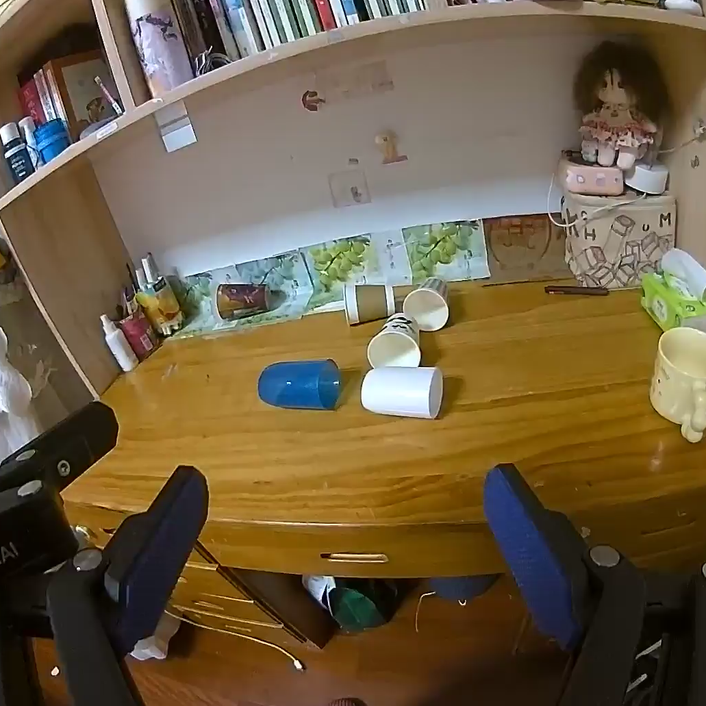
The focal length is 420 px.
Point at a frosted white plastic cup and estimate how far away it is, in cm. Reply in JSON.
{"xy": [388, 391], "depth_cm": 49.9}
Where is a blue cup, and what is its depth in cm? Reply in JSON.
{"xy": [285, 385], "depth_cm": 55.8}
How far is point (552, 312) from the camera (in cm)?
61.3
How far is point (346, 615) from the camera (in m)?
0.872
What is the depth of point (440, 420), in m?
0.500
